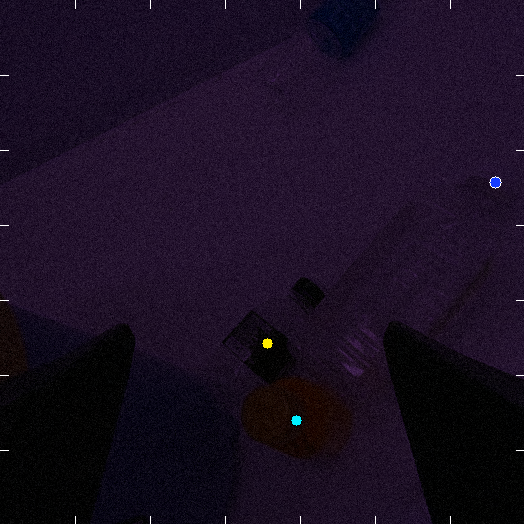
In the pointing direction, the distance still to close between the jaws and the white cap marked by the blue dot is 19.3 cm.
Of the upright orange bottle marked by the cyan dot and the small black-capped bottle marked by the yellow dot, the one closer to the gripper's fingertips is the upright orange bottle.
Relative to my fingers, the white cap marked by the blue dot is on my right.
